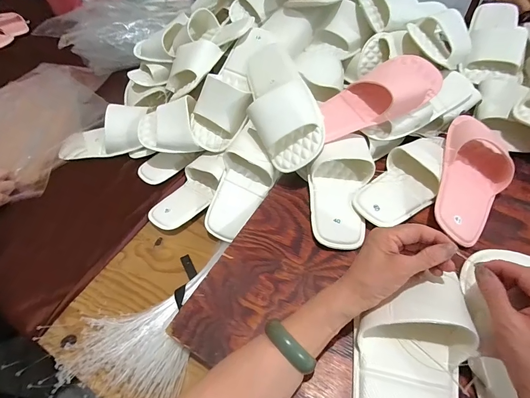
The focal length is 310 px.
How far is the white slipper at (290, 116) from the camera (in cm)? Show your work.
Opposite edges: (254, 53), (309, 162)
Physical span parallel to the image plane ≈ 20.0 cm
Span in the image = √((309 - 254)² + (162 - 53)²) = 122 px
Depth = focal length × physical span / span in the image = 310 × 20.0 / 122 = 50.8 cm
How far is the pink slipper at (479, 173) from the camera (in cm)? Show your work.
Opposite edges: (471, 116), (471, 247)
Physical span parallel to the image plane ≈ 19.4 cm
Span in the image = 247 - 116 = 131 px
Depth = focal length × physical span / span in the image = 310 × 19.4 / 131 = 45.9 cm
